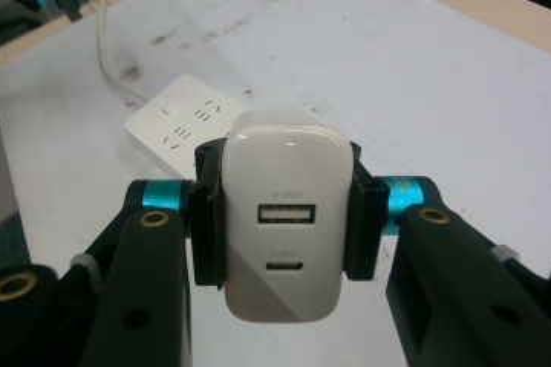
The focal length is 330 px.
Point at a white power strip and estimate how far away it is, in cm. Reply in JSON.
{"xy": [187, 116], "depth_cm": 30.9}
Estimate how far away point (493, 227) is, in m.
0.239
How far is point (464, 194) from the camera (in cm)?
25.6
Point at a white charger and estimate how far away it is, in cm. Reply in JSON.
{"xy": [286, 159], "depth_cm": 8.5}
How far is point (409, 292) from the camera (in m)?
0.073
